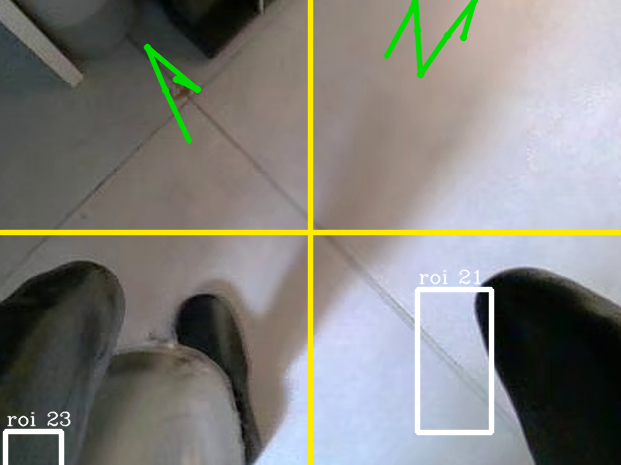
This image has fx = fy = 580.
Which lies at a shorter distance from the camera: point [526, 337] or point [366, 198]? Point [526, 337]
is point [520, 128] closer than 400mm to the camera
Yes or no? No
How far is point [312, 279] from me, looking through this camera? 641mm
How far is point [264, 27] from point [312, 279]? 291mm
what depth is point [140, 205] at 638mm
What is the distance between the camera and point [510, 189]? 659mm
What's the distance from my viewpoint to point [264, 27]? 650mm
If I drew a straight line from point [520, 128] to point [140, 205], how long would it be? 435mm
